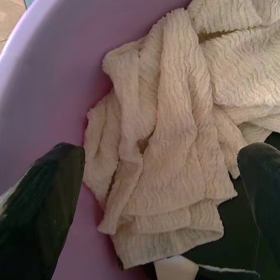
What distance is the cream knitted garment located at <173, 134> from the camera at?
13.6 centimeters.
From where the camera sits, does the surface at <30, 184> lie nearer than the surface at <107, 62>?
Yes.
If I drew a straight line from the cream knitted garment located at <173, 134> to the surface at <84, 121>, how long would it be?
5.5 centimeters.
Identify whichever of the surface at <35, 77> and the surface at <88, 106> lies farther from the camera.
The surface at <88, 106>.
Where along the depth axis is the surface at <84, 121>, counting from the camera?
14.5 centimeters.
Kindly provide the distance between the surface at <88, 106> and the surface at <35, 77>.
4.4 centimeters.
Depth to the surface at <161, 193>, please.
13.9 centimeters.
